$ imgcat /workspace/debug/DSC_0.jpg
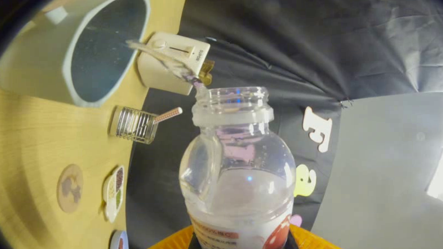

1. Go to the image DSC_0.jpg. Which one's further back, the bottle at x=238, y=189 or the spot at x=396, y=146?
spot at x=396, y=146
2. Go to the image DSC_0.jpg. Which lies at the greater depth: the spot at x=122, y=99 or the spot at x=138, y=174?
spot at x=138, y=174
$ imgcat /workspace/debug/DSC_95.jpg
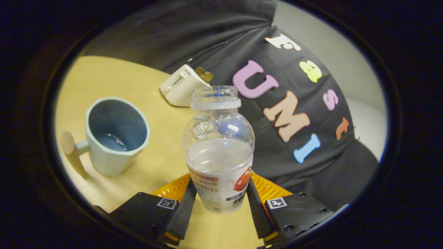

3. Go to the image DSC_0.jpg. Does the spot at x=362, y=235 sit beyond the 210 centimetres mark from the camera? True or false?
False.
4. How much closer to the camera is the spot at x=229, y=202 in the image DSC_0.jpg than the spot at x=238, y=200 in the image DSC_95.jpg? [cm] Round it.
3
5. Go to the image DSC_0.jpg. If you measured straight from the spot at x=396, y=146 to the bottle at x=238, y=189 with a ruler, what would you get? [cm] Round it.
167
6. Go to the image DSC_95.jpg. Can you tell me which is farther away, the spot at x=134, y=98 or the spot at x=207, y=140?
spot at x=134, y=98
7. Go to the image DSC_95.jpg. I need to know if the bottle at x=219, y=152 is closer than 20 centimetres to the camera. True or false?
True.
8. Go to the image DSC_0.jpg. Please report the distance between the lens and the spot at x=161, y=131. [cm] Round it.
77
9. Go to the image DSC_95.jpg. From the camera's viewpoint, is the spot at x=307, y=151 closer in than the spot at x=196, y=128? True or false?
False.
